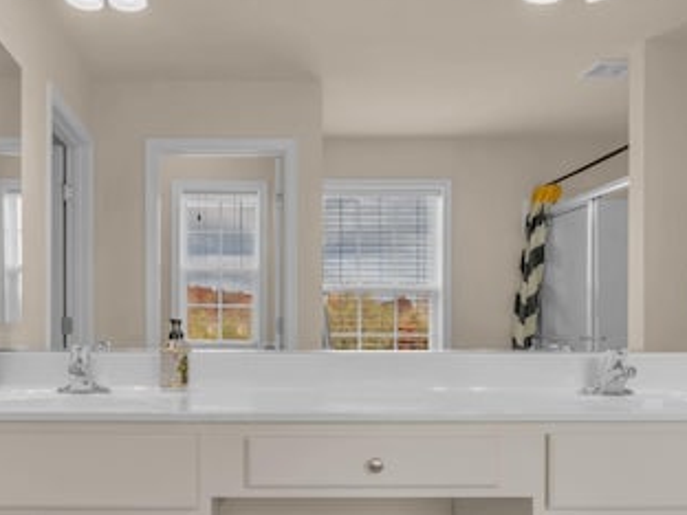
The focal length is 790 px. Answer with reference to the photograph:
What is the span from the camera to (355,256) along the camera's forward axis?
2180 millimetres

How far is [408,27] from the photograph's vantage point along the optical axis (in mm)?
2287

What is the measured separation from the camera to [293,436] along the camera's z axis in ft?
5.10

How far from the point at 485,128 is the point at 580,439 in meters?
0.95

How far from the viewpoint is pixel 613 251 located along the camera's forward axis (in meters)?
2.26

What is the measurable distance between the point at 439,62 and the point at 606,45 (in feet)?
1.49

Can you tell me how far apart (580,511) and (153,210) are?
50.8 inches

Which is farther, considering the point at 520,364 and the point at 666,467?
the point at 520,364

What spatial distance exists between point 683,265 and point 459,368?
0.66m

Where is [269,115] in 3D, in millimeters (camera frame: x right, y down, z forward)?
(-208, -386, 2196)

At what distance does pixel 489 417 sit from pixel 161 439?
65cm

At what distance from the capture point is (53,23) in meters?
2.15

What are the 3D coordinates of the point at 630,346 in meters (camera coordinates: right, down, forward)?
(0.77, 0.25, 2.25)

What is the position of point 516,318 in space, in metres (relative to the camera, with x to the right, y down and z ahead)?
(0.46, 0.17, 2.21)

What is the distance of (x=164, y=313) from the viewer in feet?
6.92

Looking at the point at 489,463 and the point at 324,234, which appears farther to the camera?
the point at 324,234

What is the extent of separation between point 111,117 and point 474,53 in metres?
1.02

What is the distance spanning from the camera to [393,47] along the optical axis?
2.28 metres

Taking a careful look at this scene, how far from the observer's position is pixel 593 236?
223cm

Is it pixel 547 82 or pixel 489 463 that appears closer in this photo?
pixel 489 463

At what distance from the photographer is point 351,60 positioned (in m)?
2.26
